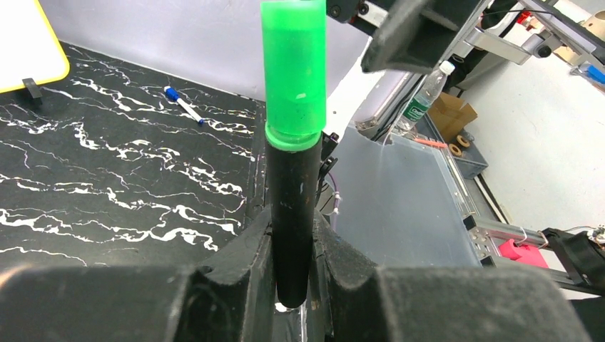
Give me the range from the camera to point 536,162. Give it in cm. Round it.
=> 215 centimeters
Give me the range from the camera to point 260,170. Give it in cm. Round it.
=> 60 centimeters
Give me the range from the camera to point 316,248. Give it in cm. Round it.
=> 10 centimeters
